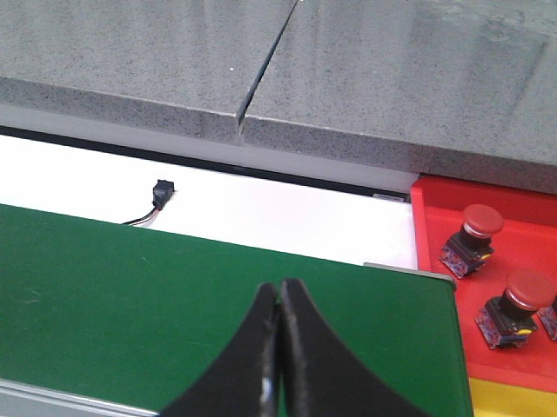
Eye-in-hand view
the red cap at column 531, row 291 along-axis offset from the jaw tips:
208 mm
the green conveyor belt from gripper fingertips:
244 mm
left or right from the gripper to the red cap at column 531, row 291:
right
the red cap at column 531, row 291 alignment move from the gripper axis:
right: 204 mm, down: 124 mm
